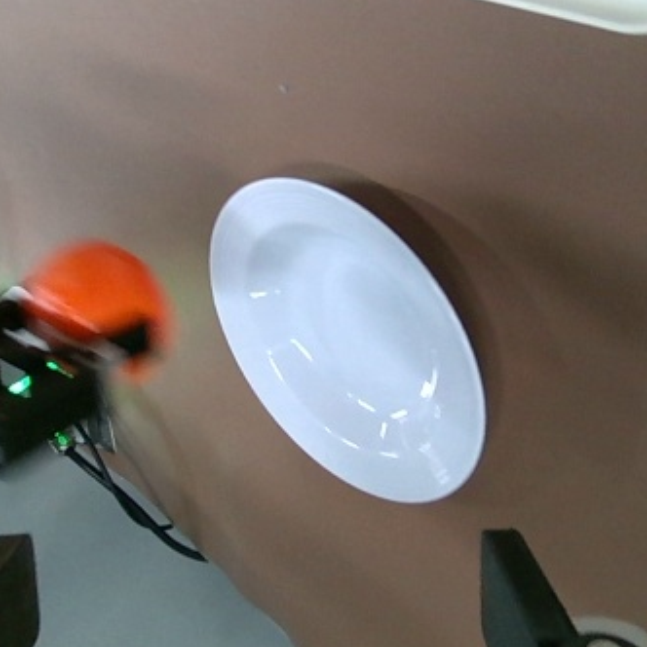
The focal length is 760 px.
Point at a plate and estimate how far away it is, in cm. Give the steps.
Location: (347, 338)
Edges: (245, 186), (449, 493)
Apparent size = √((449 - 245)² + (493 - 186)²) = 369 px
True size ≈ 21.6 cm
Depth = focal length × true size / apparent size = 760 × 21.6 / 369 = 44.5 cm
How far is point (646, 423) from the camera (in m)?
0.36
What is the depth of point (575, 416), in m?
0.39
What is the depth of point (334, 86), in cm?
41.5
